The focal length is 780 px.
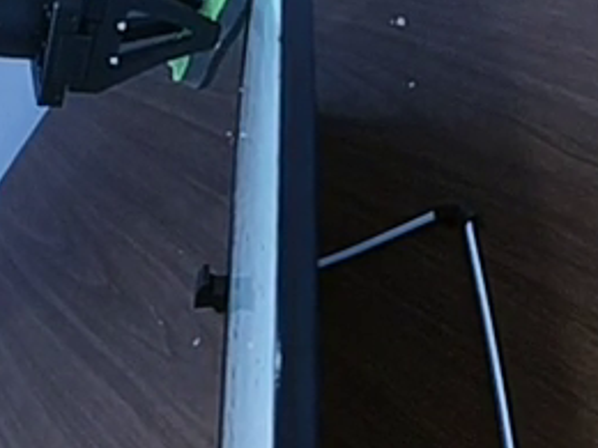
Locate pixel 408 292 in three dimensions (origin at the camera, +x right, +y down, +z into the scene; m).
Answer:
(0.056, 0.036, 0.398)

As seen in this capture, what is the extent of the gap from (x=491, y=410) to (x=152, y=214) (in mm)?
306

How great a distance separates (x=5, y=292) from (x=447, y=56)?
16.40 inches

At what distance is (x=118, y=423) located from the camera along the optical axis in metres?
0.481

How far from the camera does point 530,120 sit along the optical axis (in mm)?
398

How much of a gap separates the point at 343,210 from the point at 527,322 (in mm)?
140

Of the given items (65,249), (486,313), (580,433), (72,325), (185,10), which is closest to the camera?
(580,433)

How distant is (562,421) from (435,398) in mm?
65

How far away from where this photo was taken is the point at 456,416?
35.1cm

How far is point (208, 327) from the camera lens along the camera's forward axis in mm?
472

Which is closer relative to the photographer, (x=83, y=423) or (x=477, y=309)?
(x=477, y=309)

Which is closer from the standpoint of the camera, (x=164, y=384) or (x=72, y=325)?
(x=164, y=384)

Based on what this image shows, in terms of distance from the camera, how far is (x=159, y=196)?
22.29 inches

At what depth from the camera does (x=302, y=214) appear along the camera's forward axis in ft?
0.376

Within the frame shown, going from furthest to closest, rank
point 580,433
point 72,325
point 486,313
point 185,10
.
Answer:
point 72,325, point 185,10, point 486,313, point 580,433

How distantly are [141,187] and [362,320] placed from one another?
245 mm

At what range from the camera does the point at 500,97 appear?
16.44 inches

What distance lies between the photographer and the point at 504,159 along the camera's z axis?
39.9 cm

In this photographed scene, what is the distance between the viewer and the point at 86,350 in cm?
53.5

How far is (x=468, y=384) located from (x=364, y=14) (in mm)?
274

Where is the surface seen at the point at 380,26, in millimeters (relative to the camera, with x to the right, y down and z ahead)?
(54, -130, 503)

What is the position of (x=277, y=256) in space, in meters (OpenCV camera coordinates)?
(-0.003, 0.005, 0.111)
